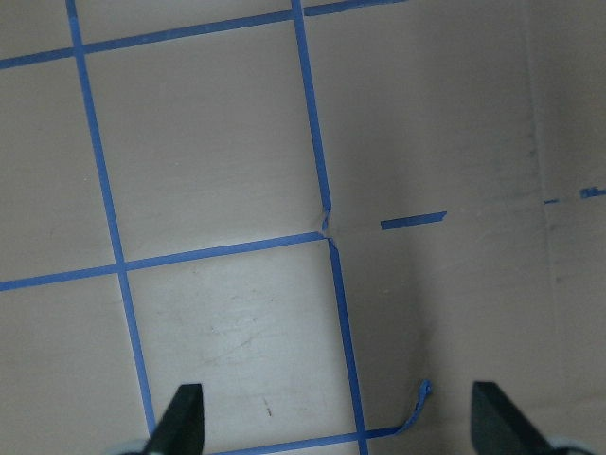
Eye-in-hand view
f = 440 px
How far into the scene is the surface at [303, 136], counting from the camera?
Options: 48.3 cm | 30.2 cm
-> 48.3 cm
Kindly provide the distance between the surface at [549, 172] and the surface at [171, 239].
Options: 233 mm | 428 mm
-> 428 mm
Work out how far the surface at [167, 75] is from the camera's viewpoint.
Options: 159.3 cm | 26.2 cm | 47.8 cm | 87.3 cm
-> 47.8 cm
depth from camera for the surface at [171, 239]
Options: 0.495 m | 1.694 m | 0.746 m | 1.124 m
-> 0.495 m
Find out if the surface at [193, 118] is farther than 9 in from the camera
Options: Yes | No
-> Yes
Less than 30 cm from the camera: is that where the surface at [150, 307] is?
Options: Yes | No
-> No
